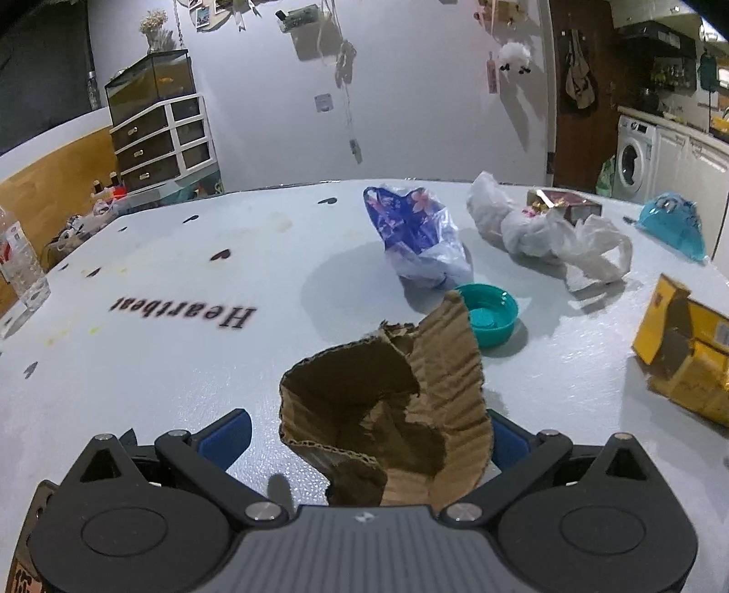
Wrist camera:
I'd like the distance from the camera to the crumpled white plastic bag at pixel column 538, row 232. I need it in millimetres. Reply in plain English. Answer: Relative to the camera, the crumpled white plastic bag at pixel column 538, row 232 sits at a depth of 246mm.
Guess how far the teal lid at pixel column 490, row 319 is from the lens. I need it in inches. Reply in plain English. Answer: In camera coordinates, the teal lid at pixel column 490, row 319 has a depth of 8.5in.
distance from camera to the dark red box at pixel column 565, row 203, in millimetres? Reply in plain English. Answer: The dark red box at pixel column 565, row 203 sits 316mm from the camera.
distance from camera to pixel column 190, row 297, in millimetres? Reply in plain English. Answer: The distance from the camera to pixel column 190, row 297 is 310mm.
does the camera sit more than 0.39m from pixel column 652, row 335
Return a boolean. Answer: False
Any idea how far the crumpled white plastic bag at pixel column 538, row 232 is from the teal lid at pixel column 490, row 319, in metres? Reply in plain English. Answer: The 3D distance between the crumpled white plastic bag at pixel column 538, row 232 and the teal lid at pixel column 490, row 319 comes to 0.100m.
